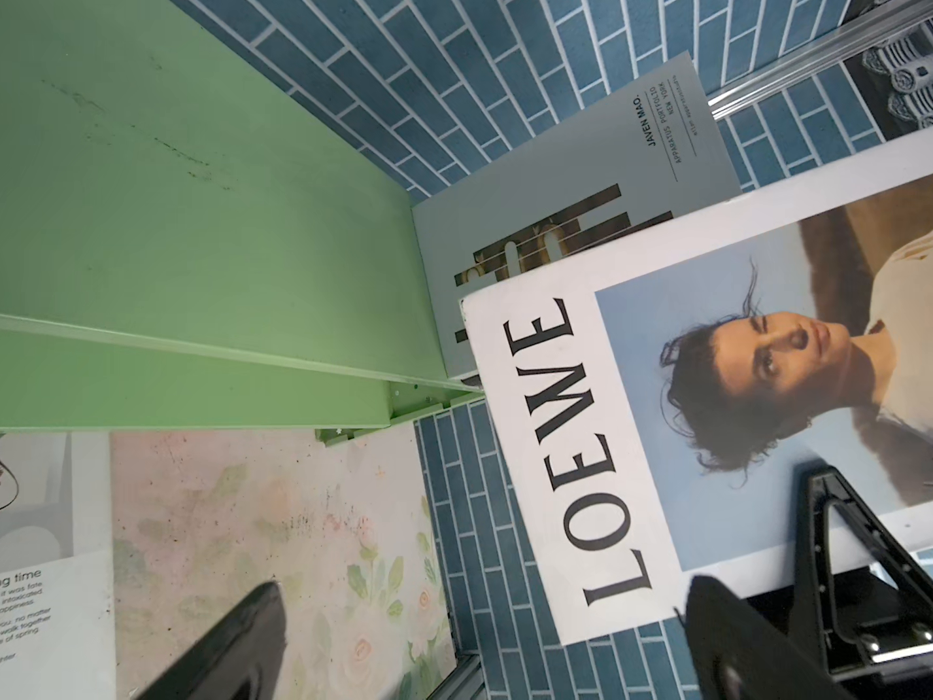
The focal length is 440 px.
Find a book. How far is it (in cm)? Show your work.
Position in the image: (633, 164)
Edges: (431, 297), (718, 132)
Size in pixels = √((718 - 431)² + (297 - 132)²) = 331 px
Actual size ≈ 27.4 cm
Depth = focal length · actual size / size in pixels = 440 · 27.4 / 331 = 36.4 cm
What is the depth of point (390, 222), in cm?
41.1
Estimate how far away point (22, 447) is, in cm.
31.7
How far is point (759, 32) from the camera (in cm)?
62.7
